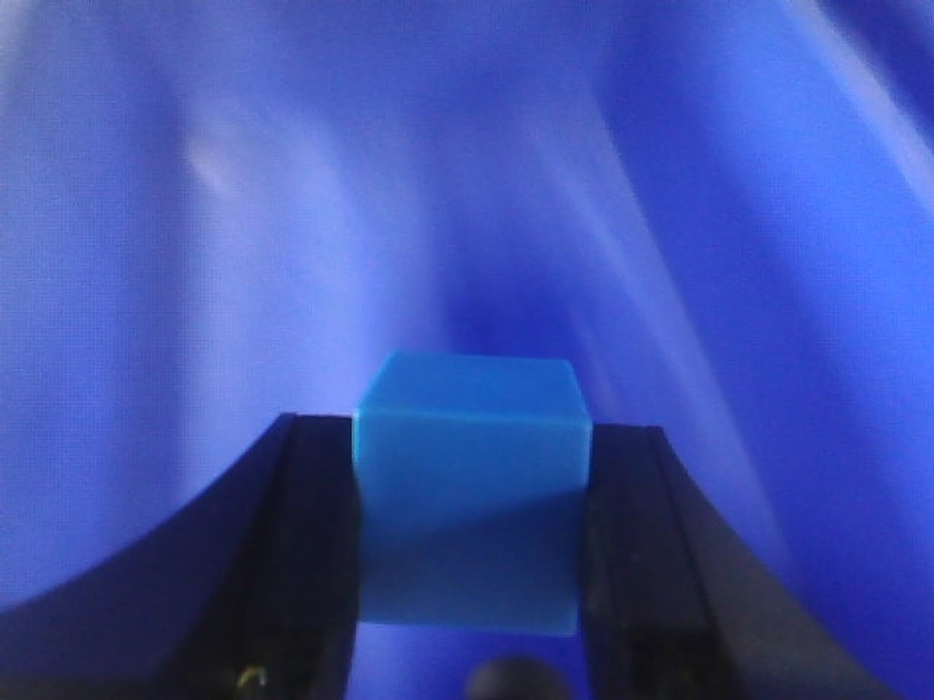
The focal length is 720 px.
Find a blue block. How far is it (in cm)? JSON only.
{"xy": [472, 445], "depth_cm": 9.7}
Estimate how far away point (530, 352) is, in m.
0.392
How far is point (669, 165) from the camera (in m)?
0.411
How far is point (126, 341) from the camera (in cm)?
36.9
